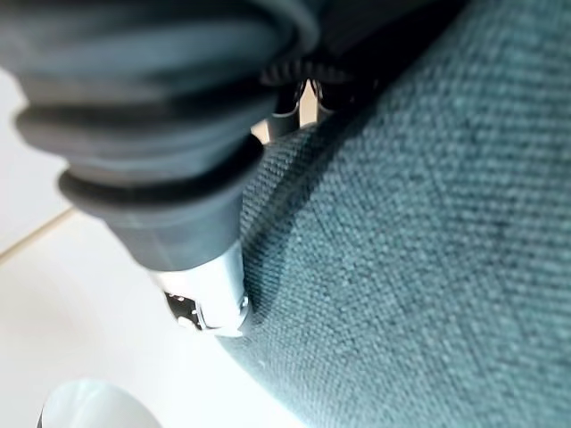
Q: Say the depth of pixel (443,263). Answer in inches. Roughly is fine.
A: 2
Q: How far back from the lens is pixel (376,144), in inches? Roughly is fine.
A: 2
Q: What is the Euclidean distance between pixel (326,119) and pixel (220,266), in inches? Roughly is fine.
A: 2
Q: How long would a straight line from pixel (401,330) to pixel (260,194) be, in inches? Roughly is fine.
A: 2
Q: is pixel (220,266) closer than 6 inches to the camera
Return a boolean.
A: true
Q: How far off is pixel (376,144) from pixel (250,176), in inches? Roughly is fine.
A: 1
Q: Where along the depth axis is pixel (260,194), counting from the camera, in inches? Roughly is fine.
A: 3
